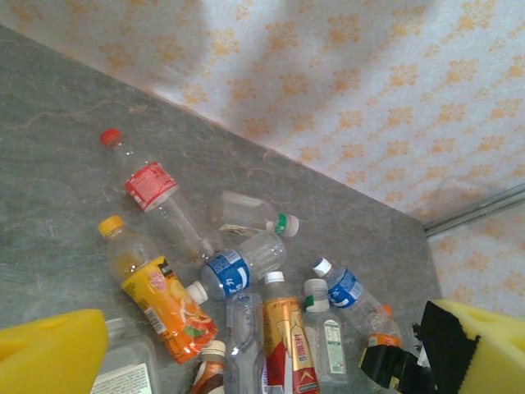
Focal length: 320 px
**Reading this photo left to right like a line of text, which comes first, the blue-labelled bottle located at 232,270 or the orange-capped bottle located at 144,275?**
the orange-capped bottle

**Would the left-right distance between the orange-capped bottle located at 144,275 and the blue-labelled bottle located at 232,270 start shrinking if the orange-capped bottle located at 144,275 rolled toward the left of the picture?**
no

